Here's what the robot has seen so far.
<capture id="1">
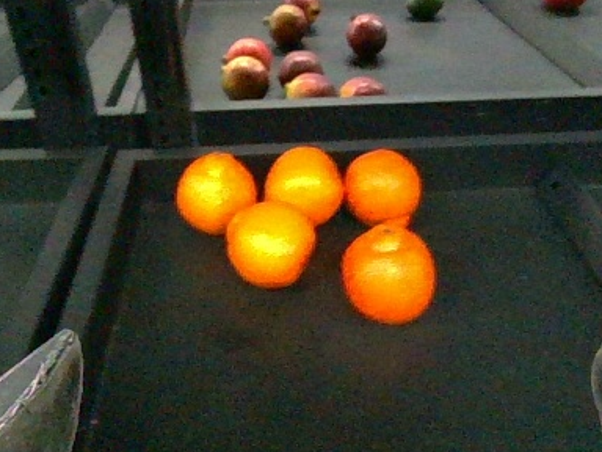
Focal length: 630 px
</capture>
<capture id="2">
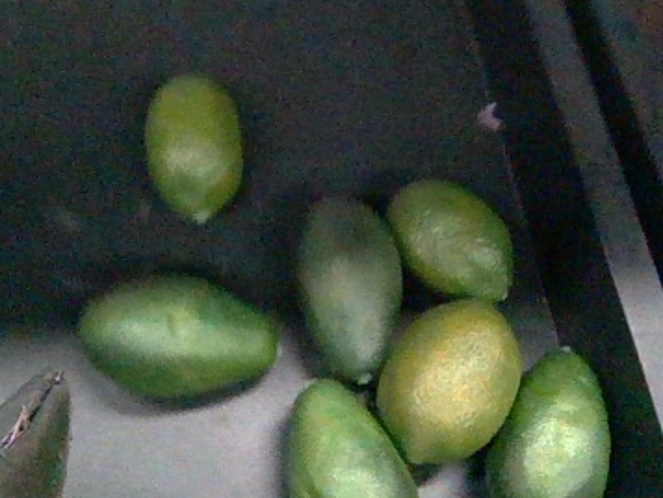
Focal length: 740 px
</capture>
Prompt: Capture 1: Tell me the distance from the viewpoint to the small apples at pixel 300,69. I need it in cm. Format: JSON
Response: {"estimate_cm": 106.5}

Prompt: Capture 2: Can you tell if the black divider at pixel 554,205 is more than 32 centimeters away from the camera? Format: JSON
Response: {"estimate": true}

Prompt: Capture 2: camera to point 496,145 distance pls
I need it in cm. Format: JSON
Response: {"estimate_cm": 47.9}

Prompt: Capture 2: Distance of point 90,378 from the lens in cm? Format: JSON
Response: {"estimate_cm": 38.1}

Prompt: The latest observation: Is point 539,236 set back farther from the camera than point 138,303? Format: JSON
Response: {"estimate": true}

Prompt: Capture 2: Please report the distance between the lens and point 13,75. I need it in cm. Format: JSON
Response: {"estimate_cm": 44.7}

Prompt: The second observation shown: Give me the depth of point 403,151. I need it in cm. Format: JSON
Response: {"estimate_cm": 46.6}

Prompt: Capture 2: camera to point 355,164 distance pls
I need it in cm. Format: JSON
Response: {"estimate_cm": 45.5}

